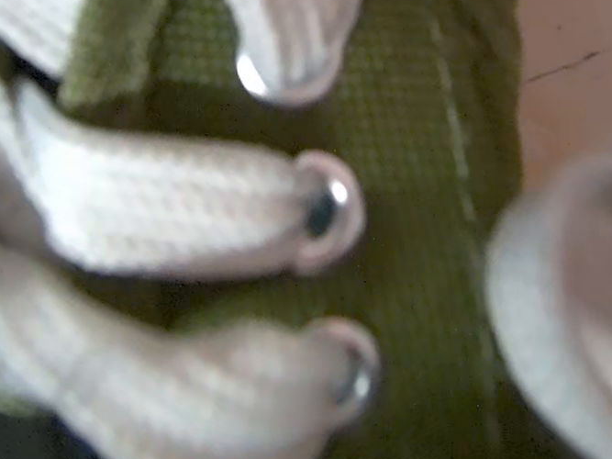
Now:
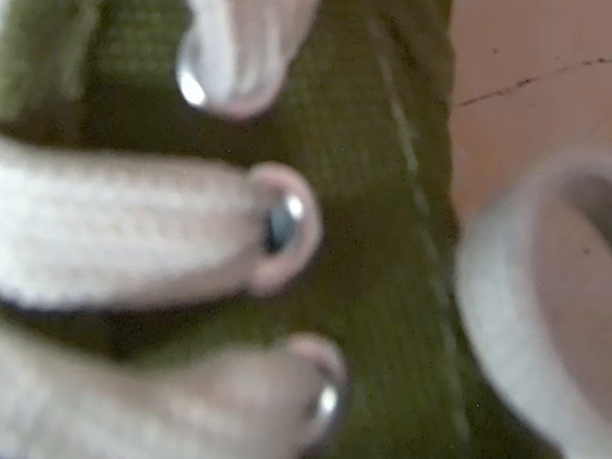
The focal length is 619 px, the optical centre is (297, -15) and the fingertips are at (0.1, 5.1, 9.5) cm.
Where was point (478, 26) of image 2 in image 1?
[541, 4]
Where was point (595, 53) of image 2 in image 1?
out of view
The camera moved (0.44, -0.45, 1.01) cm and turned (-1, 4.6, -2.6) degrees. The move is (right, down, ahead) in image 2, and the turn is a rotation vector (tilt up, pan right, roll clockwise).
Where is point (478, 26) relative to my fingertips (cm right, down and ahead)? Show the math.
Match in image 1: (541, 4)
Lens distortion: small, but non-square pixels can throw off triangulation
Depth by eye ≈ 13.6 cm
Right of the camera = (x − centre x) × depth ÷ focal length = (478 − 297) × 13.6 ÷ 619 = 4.0 cm
Down from the camera = (y − centre y) × depth ÷ focal length = (26 − (-15)) × 13.6 ÷ 619 = 0.9 cm
Offset = (right, down, depth) − fingertips = (4.0, 0.9, 13.6) − (0.1, 5.1, 9.5) = (3.9, -4.2, 4.1) cm
Would the fingertips close on that exact spot? no
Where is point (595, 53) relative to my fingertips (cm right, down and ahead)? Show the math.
Match in image 1: out of view, so can't triangulate
Depth by eye ≈ 12.5 cm
Right of the camera = (x − centre x) × depth ÷ focal length = (595 − 297) × 12.5 ÷ 619 = 6.0 cm
Down from the camera = (y − centre y) × depth ÷ focal length = (53 − (-15)) × 12.5 ÷ 619 = 1.4 cm
Offset = (right, down, depth) − fingertips = (6.0, 1.4, 12.5) − (0.1, 5.1, 9.5) = (5.9, -3.7, 3.0) cm
Would the fingertips close on that exact spot? no
